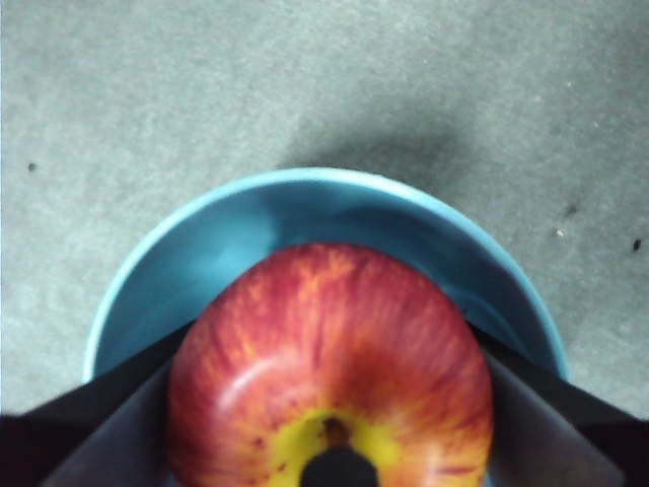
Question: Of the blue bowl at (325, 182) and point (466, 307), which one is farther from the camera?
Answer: point (466, 307)

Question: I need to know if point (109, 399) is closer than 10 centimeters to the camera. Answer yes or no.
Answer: yes

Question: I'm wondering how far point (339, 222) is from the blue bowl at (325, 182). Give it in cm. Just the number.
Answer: 3.3

